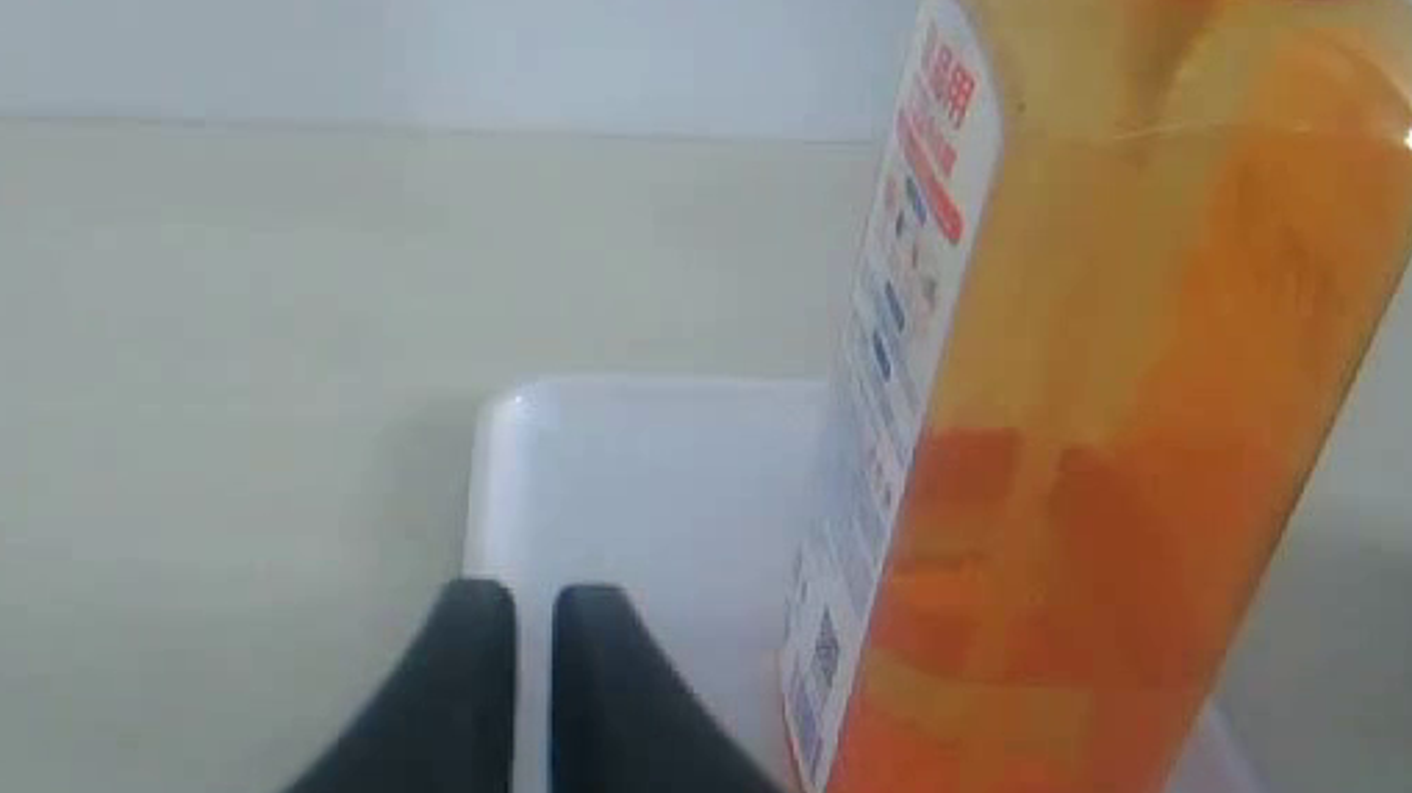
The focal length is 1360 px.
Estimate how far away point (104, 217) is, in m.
0.621
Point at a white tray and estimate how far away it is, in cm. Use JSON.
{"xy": [617, 483], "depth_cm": 46.3}
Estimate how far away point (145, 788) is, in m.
0.350
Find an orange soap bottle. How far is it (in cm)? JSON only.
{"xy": [1088, 458], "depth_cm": 25.9}
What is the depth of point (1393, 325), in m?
0.568
